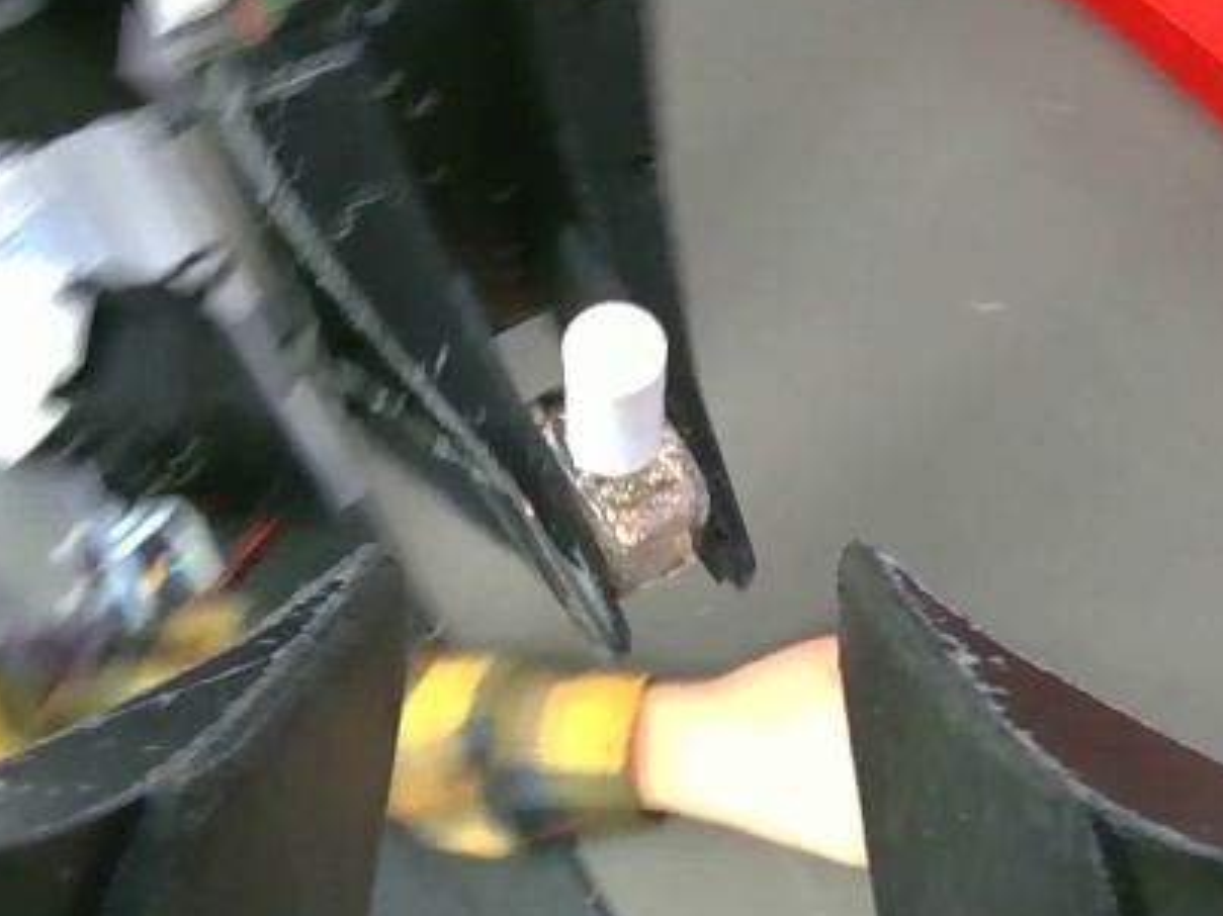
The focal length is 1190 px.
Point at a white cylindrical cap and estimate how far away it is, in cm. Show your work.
Pixel: (611, 344)
Opposite edges: (565, 388), (663, 388)
Span in pixels = 663 - 565 = 98 px
Real span ≈ 1.4 cm
Depth = focal length · real span / span in pixels = 1190 · 1.4 / 98 = 17.0 cm
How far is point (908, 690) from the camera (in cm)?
10.7
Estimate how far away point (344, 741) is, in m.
0.114
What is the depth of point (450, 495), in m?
0.218
